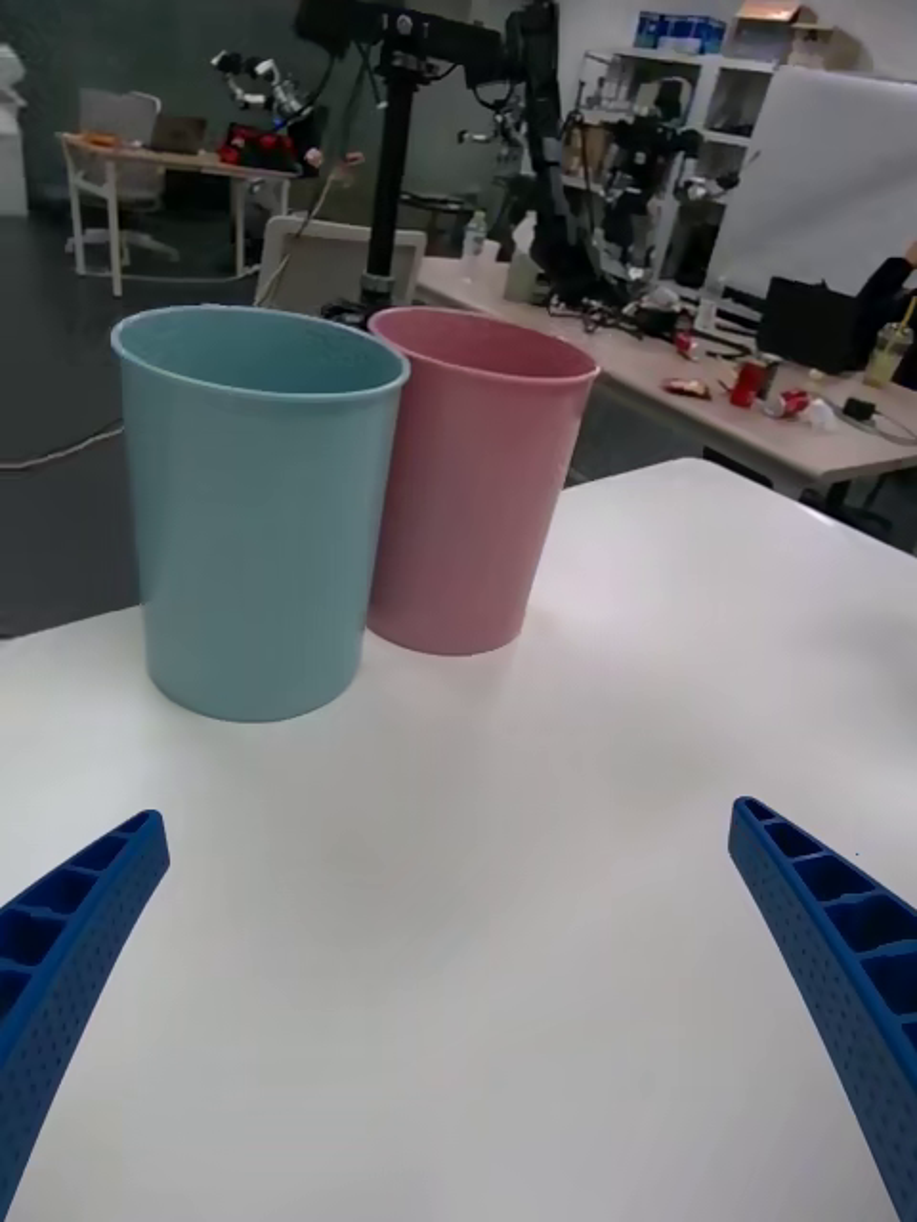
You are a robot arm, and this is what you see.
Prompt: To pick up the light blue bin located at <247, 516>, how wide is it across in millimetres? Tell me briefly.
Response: In reality, the light blue bin located at <247, 516> is 146 millimetres wide.

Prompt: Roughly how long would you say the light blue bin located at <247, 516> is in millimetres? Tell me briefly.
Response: The estimate for the length of the light blue bin located at <247, 516> is 267 millimetres.

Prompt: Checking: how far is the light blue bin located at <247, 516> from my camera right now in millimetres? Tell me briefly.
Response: In camera coordinates, the light blue bin located at <247, 516> has a depth of 399 millimetres.

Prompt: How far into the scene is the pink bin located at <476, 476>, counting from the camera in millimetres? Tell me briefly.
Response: The camera sees the pink bin located at <476, 476> at a depth of 493 millimetres.

